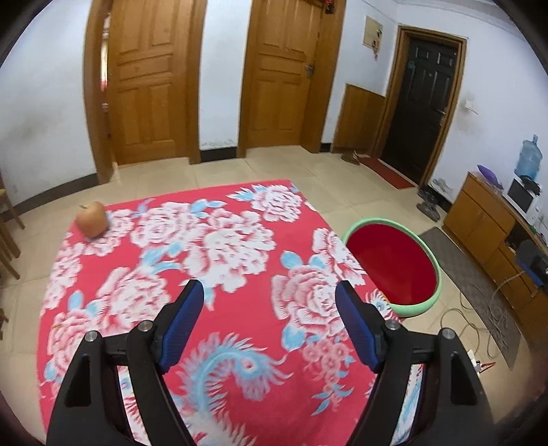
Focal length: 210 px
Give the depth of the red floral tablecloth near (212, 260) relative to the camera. 1.0 ft.
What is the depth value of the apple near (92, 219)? 0.9 ft.
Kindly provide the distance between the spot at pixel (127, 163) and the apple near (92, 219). 6.2 ft.
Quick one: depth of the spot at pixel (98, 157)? 4.1 ft.
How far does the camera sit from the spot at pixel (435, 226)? 4.8 ft.
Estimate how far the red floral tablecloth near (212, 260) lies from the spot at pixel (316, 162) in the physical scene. 6.5 ft.
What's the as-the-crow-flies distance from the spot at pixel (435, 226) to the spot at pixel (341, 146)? 4.8 ft.
